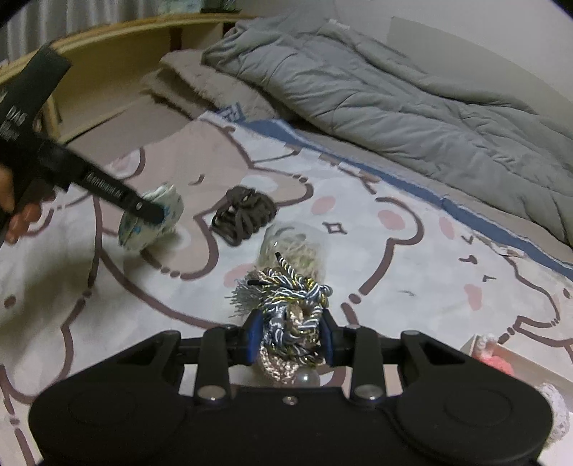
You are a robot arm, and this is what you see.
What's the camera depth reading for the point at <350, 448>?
~3.7 centimeters
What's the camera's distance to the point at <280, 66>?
~58.6 centimeters
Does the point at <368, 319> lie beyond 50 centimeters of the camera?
no
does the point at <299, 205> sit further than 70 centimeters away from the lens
no
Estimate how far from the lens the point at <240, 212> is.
~33.4 centimeters
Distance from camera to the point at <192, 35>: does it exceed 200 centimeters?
no
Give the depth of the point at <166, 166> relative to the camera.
~46.5 centimeters
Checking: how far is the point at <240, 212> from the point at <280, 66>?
~47.0 centimeters
